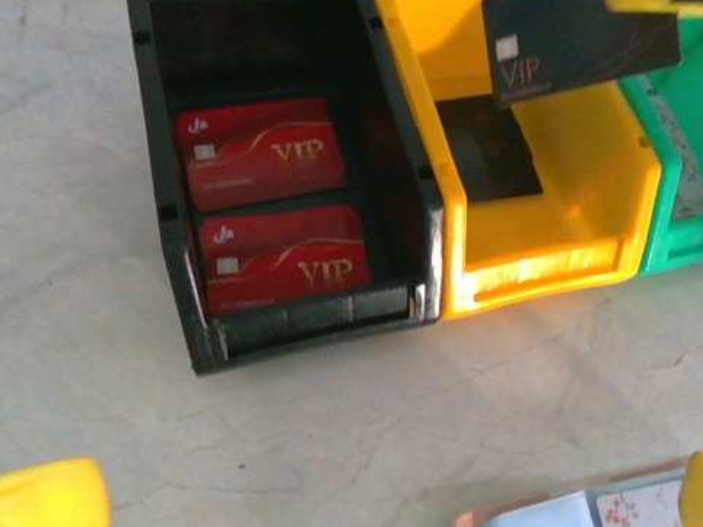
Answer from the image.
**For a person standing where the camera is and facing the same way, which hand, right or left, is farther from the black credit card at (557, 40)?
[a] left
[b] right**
[a]

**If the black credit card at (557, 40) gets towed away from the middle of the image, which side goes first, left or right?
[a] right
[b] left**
[a]

